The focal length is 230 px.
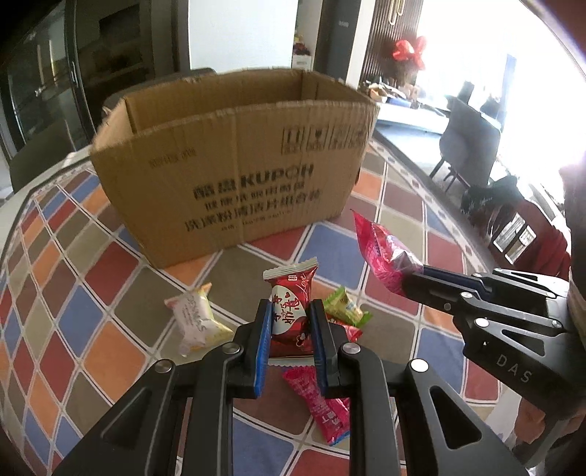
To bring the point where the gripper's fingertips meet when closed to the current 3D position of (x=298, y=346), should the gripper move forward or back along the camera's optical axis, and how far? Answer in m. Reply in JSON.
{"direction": "back", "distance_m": 0.019}

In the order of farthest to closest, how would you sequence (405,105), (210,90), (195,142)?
(405,105), (210,90), (195,142)

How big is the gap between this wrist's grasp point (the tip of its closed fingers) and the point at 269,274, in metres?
0.03

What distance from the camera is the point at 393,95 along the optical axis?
1.74m

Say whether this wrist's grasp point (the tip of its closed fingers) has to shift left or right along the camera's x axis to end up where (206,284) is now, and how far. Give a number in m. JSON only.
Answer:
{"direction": "left", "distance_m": 0.076}

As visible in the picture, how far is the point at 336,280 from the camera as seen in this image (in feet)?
0.74

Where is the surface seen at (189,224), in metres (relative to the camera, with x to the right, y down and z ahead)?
(-0.087, -0.021, 0.180)

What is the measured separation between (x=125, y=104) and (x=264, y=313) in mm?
263

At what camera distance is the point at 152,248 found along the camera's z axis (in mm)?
181

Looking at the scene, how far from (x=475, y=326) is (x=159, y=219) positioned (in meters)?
0.22

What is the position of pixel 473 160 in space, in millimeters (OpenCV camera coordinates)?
(1063, -514, 907)

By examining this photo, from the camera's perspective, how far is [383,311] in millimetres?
209

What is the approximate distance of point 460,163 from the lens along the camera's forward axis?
39.95 inches

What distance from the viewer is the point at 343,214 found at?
0.926 ft

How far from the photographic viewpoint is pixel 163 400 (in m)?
0.05

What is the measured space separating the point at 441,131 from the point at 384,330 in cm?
339.9

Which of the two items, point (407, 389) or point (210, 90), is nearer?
point (407, 389)

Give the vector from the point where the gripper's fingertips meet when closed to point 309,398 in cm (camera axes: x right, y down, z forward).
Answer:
(1.5, 8.1, 1.7)

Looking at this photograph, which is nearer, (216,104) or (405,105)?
(216,104)

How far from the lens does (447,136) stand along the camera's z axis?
1.01m

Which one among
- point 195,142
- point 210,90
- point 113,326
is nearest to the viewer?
point 195,142

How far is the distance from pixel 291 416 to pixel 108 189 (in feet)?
0.73

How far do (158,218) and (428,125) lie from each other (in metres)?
3.17

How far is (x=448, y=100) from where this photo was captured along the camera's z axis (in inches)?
86.19

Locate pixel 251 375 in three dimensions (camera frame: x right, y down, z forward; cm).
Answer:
(-1.4, 4.5, 7.0)

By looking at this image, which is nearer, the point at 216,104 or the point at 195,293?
the point at 195,293

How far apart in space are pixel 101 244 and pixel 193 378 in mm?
271
